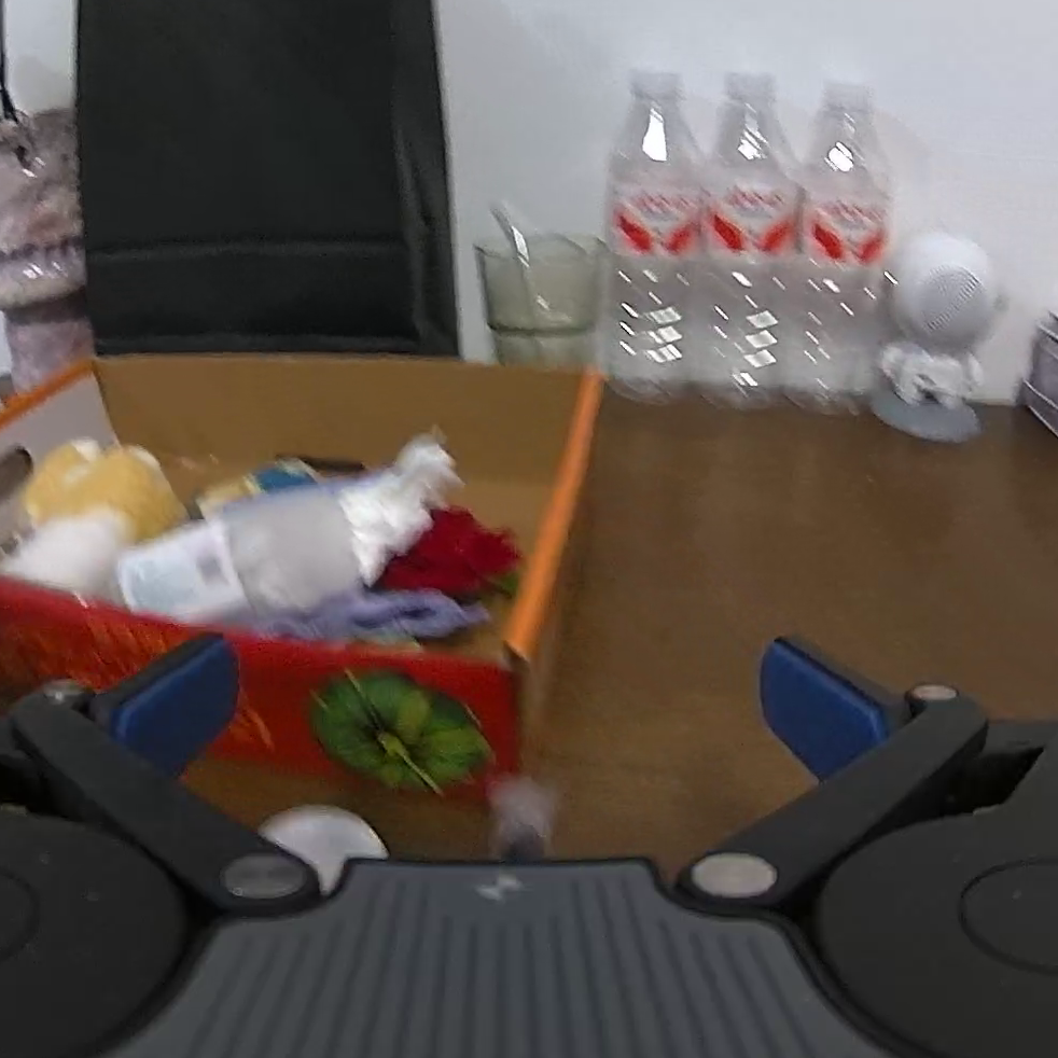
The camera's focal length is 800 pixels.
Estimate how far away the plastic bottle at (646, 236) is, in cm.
51.6
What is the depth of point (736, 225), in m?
0.482
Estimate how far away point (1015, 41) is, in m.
0.427
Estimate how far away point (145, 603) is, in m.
0.276
